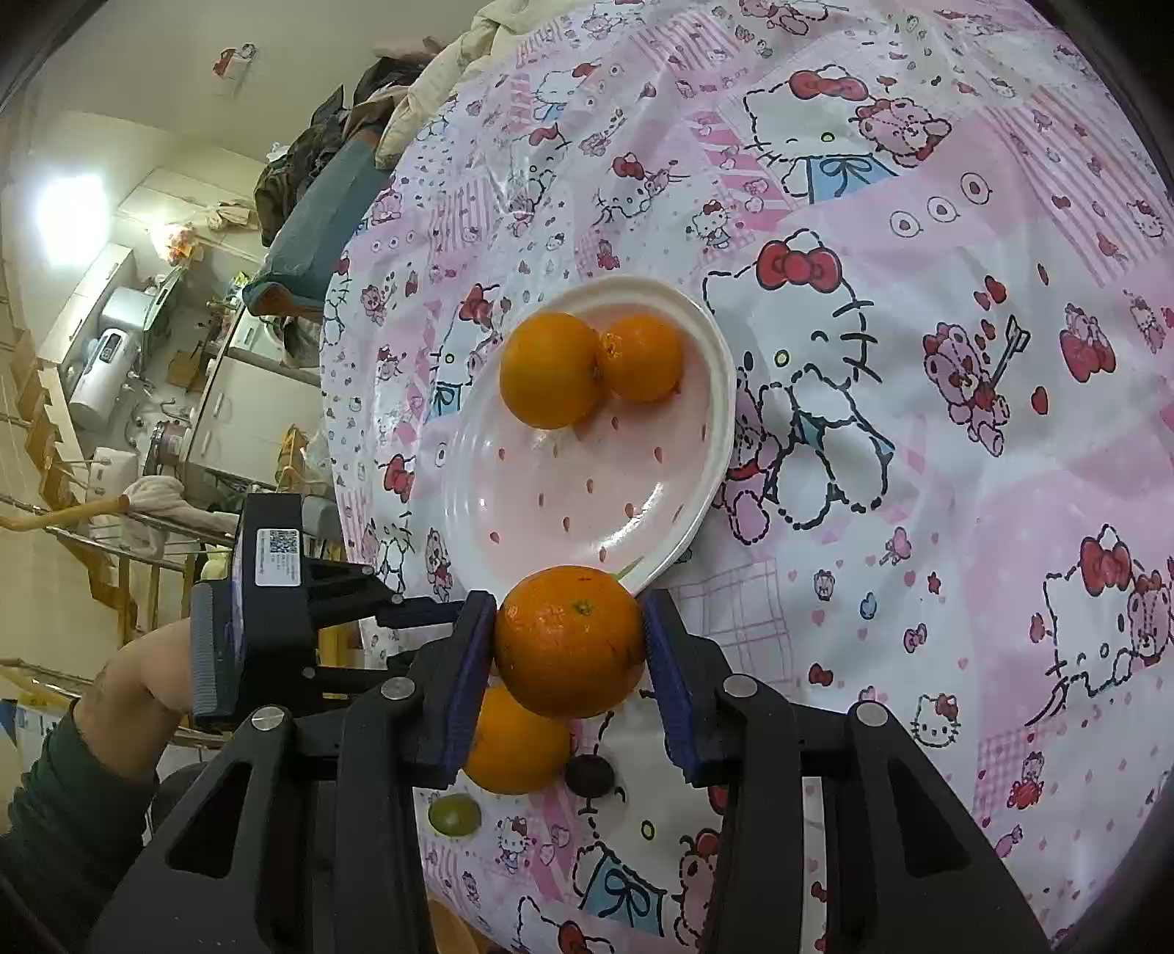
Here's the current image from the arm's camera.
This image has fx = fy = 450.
In a camera frame with z pointing forward, is the z-offset from the mandarin at (569, 634) to the smaller orange at (642, 359) negative or positive?
A) positive B) negative
A) positive

Consider two claims. First: the mandarin at (569, 634) is farther from the lens than the smaller orange at (642, 359). Second: the smaller orange at (642, 359) is farther from the lens than the mandarin at (569, 634). Which one is correct, the second claim or the first claim?
A) the second claim B) the first claim
A) the second claim

